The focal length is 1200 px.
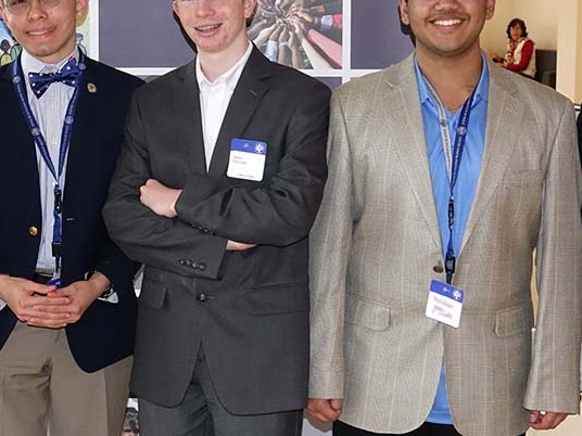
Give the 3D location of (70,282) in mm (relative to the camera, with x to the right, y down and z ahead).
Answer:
(-558, 163, 3008)

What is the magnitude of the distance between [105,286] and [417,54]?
3.19 feet

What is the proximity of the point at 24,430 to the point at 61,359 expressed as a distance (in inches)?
8.3

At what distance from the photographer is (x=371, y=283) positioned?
2.80 m

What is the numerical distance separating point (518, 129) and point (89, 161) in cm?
106

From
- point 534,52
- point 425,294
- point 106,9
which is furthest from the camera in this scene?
point 534,52

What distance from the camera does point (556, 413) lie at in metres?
2.84

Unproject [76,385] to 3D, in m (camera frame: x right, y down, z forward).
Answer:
(-0.56, 0.44, 3.11)

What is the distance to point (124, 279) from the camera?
3098 millimetres

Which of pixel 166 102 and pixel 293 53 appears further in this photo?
pixel 293 53

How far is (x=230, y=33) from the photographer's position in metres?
2.85

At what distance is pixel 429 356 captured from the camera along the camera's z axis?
277 centimetres

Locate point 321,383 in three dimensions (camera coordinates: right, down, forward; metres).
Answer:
(0.07, 0.39, 2.82)

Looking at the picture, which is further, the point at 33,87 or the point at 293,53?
the point at 293,53

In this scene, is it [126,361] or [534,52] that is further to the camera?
[534,52]

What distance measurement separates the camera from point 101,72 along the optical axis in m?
3.11

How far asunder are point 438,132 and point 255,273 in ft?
1.77

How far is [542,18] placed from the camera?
1877cm

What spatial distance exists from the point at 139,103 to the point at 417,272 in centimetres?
81

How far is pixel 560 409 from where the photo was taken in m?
2.82

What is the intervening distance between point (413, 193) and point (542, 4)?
54.9 ft

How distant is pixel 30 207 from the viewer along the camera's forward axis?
298cm

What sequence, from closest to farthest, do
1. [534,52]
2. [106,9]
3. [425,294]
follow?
[425,294] < [106,9] < [534,52]
